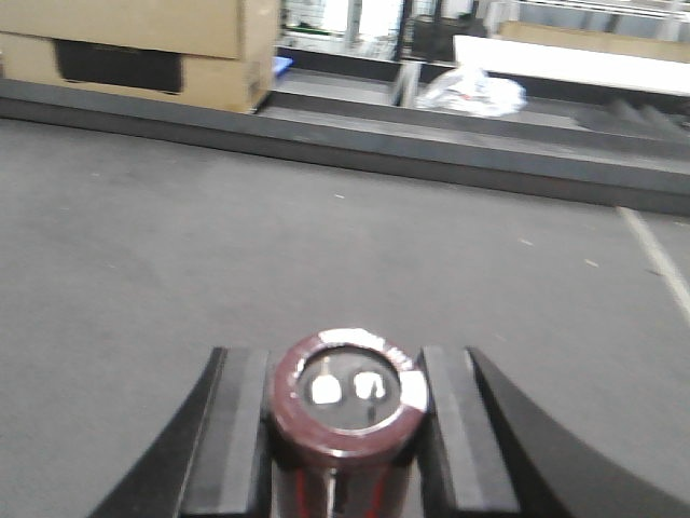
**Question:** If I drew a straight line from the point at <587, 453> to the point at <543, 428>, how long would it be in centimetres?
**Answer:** 0.7 centimeters.

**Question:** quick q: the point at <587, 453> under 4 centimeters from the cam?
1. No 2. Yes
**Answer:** 1.

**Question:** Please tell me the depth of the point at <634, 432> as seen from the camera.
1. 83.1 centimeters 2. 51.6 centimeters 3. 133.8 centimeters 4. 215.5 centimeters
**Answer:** 2.

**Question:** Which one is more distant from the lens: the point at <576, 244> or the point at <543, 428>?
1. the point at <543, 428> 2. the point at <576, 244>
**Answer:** 2.

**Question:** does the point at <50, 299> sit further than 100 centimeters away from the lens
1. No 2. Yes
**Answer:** 1.

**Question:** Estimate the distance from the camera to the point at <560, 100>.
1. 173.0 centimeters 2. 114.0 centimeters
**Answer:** 1.

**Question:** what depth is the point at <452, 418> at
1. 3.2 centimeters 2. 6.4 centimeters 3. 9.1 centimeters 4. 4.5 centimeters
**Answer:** 3.

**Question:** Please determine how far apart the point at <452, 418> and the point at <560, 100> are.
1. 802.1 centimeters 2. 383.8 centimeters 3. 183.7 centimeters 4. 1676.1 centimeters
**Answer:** 3.

